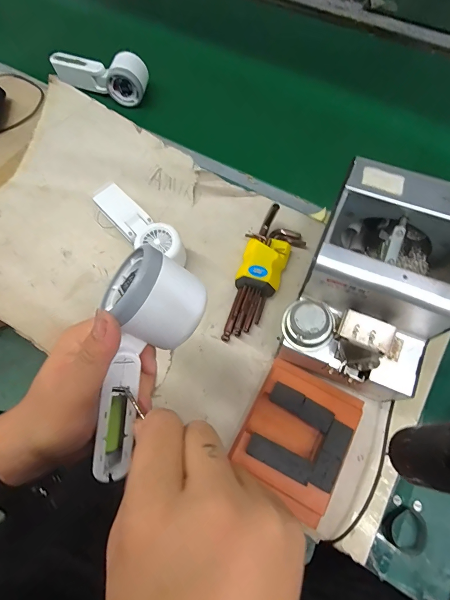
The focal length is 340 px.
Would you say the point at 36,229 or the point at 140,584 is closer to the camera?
the point at 140,584

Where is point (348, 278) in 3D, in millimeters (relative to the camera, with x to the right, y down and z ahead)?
(101, -18, 273)

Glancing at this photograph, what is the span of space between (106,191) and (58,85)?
0.179 m

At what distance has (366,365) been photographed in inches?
11.83

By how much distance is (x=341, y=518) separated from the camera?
330 millimetres

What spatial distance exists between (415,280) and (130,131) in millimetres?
422

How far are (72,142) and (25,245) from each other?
17.2cm

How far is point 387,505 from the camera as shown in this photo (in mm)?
334

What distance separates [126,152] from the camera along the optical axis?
0.485m

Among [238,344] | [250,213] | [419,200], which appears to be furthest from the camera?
[250,213]

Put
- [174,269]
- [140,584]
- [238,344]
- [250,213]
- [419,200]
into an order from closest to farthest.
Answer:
[140,584] < [174,269] < [419,200] < [238,344] < [250,213]

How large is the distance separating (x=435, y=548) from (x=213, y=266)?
37.5 centimetres

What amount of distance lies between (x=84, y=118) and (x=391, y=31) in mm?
572

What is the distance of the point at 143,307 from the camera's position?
0.202 metres

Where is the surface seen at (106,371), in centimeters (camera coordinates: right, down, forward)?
(-7.4, 4.5, 20.9)

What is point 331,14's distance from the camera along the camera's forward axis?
0.634 meters

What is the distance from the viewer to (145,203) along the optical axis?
492mm

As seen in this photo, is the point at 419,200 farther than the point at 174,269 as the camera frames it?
Yes

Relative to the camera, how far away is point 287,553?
0.141 m

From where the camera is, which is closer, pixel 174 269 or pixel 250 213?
pixel 174 269

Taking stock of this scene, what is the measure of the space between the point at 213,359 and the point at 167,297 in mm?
204

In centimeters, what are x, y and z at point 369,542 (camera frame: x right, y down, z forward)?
(13.7, 23.1, 31.9)

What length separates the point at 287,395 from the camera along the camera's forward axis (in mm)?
331
